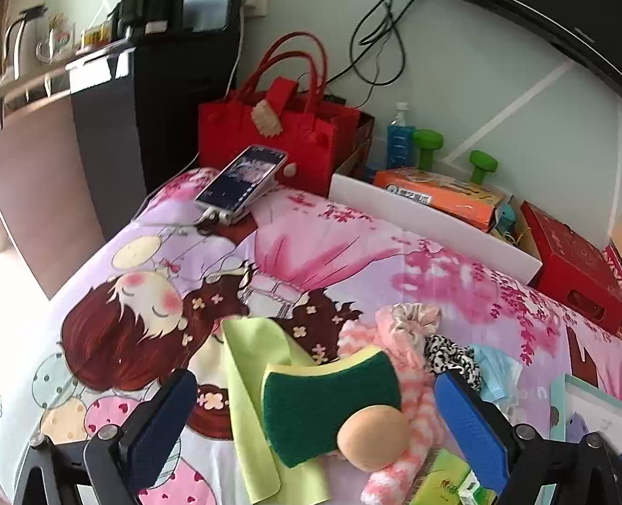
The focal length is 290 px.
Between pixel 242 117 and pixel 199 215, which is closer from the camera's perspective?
pixel 199 215

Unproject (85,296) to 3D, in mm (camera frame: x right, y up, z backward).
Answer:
(-257, -40, -251)

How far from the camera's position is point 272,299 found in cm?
30.2

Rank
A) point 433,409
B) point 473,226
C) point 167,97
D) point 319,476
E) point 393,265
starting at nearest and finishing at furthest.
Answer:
point 319,476, point 433,409, point 393,265, point 473,226, point 167,97

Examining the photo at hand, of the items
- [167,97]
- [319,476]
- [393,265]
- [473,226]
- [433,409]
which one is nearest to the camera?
[319,476]

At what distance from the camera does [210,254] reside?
1.093ft

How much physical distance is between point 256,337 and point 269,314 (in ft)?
0.13

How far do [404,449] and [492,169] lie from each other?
65.0 centimetres

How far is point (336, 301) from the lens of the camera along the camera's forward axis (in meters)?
0.31

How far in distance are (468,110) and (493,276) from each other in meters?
0.44

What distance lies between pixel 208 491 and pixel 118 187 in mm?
661

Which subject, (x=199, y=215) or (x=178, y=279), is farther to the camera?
(x=199, y=215)

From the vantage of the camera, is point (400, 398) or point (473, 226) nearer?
point (400, 398)

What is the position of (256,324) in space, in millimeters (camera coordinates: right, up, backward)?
(-50, -65, -253)

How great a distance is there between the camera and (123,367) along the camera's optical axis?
213 millimetres

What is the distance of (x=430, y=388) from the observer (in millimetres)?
217

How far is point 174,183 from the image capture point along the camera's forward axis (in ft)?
1.50

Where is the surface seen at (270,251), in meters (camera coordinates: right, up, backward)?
(-0.051, 0.002, -0.360)

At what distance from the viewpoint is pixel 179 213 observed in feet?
1.23

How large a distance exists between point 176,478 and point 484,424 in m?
0.22

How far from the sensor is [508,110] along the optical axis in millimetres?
521

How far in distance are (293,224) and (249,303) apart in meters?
0.15

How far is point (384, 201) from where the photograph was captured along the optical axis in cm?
46.9
